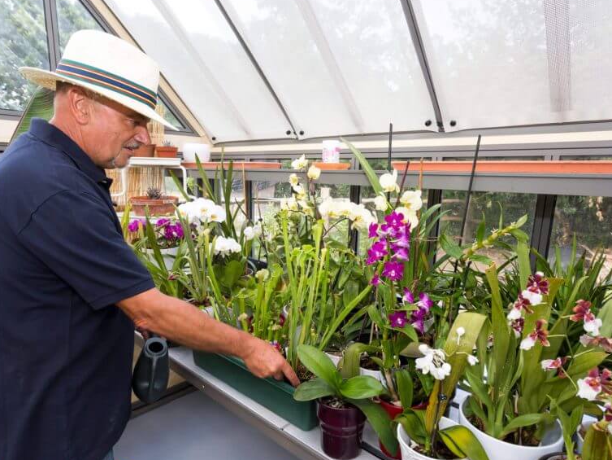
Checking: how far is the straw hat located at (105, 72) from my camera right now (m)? 1.022 m.
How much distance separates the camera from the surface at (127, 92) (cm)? 103.6 cm.
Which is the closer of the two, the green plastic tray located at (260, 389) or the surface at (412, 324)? The surface at (412, 324).
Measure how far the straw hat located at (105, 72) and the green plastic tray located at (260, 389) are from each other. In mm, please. 839 mm.
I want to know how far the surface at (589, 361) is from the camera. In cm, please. 81.6 cm.
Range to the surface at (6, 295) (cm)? 97.8 cm.
